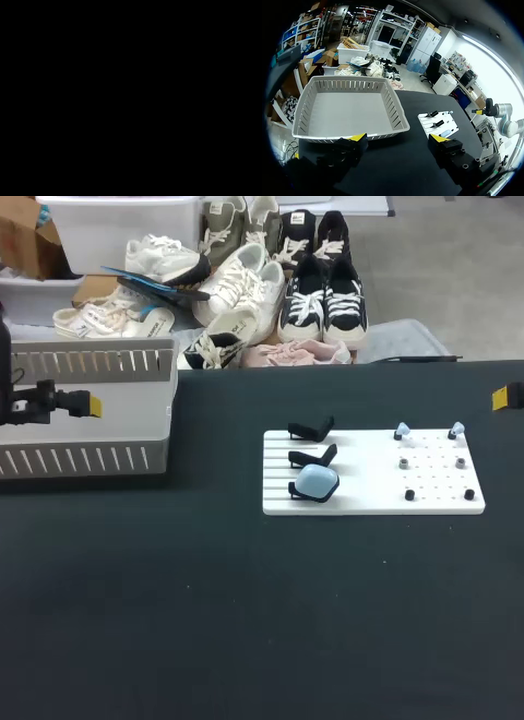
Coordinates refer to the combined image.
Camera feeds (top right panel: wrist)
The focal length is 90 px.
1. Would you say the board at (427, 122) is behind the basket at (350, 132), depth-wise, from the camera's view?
Yep.
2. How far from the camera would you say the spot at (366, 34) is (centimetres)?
Around 237.2 cm.
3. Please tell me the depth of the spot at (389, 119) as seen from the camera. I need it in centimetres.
Around 32.3 cm.
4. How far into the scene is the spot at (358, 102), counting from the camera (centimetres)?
Around 31.9 cm.
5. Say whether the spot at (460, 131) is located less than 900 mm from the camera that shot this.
Yep.
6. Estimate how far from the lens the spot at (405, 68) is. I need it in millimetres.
Around 3048 mm.
